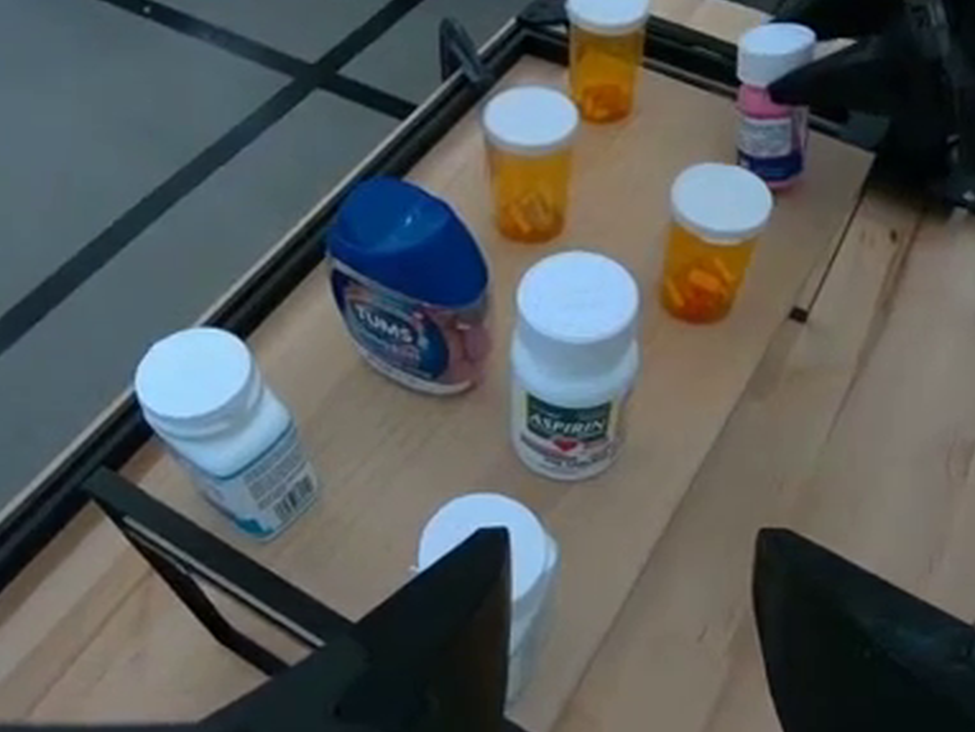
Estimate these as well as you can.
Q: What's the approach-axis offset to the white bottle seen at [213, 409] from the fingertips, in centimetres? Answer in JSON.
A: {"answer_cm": 16.5}
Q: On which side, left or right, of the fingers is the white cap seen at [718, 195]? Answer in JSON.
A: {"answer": "right"}
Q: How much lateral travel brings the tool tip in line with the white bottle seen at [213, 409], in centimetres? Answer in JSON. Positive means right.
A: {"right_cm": -12.9}
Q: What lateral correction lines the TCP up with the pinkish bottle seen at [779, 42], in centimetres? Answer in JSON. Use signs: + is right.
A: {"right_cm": 9.5}
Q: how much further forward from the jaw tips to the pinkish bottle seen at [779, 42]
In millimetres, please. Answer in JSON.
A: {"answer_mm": 355}
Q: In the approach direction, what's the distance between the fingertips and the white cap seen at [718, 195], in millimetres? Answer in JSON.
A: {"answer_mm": 282}
